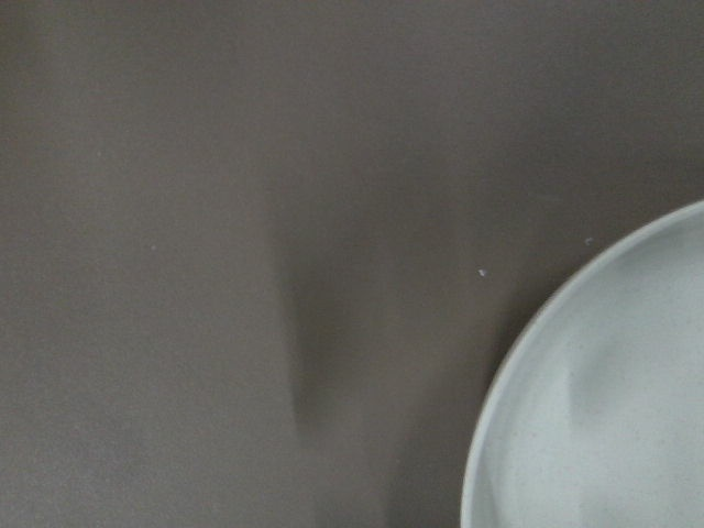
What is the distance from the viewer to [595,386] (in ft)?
0.572

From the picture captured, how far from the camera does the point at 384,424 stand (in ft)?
0.563

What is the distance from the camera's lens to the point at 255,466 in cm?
16.9

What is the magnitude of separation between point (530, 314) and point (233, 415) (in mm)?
104

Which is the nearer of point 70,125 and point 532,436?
point 70,125

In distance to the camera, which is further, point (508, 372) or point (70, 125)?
point (508, 372)

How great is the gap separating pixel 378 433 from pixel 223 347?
0.059m

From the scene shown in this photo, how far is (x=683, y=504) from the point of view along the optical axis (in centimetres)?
18.2

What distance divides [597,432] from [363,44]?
0.493 ft

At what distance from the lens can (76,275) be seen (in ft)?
0.510

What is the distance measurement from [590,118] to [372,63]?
0.238ft

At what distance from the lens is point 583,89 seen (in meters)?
0.164

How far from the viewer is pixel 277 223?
16.0cm

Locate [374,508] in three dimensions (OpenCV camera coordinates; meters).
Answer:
(0.008, 0.083, 0.175)

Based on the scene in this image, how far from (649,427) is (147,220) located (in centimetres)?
18.1

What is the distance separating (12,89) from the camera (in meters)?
0.147

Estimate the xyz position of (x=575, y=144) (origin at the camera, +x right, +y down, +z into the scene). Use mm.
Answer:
(72, -40, 166)

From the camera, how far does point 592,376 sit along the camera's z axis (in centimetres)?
17.4

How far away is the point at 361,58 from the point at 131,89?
6.9cm

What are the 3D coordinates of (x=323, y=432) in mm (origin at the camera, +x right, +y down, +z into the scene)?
(-9, 55, 170)
